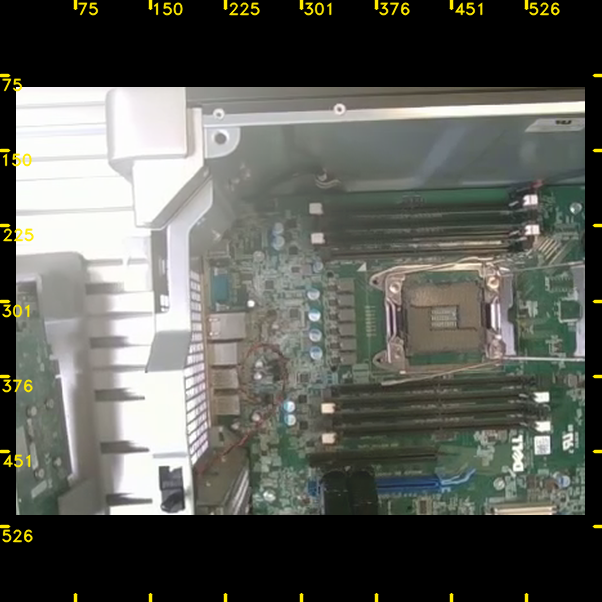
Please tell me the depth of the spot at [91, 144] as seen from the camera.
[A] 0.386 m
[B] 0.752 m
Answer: [A]
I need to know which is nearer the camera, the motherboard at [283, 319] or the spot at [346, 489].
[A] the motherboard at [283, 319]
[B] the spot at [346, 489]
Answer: [B]
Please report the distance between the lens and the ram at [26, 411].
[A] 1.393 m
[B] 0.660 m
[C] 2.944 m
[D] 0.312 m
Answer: [D]
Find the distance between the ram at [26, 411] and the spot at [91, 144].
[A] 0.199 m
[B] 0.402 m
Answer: [A]
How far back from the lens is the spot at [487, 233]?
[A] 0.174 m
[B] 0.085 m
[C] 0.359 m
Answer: [C]
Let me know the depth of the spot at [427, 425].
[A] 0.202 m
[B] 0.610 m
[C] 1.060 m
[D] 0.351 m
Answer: [D]
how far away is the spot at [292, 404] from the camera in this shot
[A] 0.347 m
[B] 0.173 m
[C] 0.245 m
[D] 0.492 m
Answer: [A]
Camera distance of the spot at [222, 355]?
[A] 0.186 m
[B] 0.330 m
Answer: [B]
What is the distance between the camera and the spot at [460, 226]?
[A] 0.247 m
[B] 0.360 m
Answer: [B]
